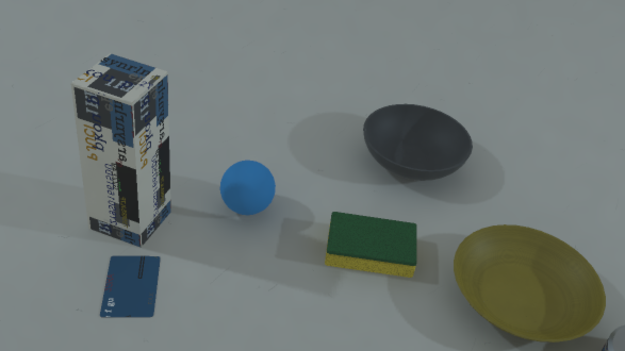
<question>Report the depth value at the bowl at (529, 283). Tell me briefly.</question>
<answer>Depth: 0.860 m.</answer>
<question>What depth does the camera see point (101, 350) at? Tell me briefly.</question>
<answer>Estimated at 0.741 m.</answer>
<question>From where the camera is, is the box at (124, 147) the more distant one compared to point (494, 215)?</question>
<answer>no</answer>
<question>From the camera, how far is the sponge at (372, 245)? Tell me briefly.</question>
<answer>About 0.851 m.</answer>
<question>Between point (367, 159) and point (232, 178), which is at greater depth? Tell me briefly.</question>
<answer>Point (367, 159) is deeper.</answer>
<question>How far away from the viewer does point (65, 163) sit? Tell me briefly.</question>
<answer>Depth: 0.947 m.</answer>
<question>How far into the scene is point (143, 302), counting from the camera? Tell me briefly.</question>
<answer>I'd say 0.790 m.</answer>
